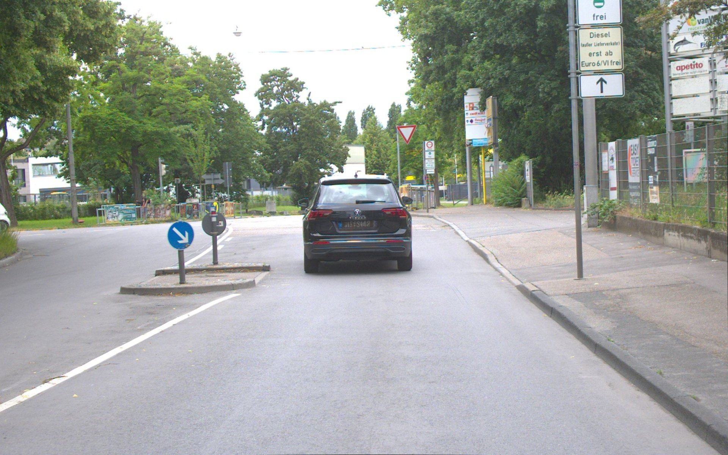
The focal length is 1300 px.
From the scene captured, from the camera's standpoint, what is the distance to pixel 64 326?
14.8 metres

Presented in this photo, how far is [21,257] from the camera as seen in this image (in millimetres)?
29546

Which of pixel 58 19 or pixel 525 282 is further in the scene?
pixel 58 19

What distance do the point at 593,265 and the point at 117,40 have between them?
709 inches

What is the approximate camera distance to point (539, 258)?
22.7 meters

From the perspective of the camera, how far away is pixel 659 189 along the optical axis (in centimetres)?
2393

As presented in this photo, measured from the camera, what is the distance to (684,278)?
16728 millimetres

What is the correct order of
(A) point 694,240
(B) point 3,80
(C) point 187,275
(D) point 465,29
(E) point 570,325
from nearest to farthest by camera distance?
1. (E) point 570,325
2. (A) point 694,240
3. (C) point 187,275
4. (B) point 3,80
5. (D) point 465,29

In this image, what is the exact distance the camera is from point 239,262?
2483cm

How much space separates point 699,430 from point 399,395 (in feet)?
8.02

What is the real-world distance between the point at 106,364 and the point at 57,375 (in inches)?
23.9

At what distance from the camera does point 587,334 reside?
1274cm

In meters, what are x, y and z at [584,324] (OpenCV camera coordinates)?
(2.25, 1.02, 13.08)

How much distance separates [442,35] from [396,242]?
36671 mm

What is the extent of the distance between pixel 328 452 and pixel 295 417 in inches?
49.6

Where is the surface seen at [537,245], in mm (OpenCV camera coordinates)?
(3385, 430, 25050)

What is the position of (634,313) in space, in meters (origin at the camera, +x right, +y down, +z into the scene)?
(2.87, 0.95, 13.64)

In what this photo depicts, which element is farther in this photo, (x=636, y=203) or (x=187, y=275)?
(x=636, y=203)

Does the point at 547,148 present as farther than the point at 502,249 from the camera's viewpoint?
Yes

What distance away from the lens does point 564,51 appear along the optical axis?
4390 cm

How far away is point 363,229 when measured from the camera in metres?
20.6

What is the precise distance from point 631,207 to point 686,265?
7578mm

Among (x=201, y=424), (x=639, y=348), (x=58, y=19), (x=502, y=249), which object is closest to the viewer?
(x=201, y=424)
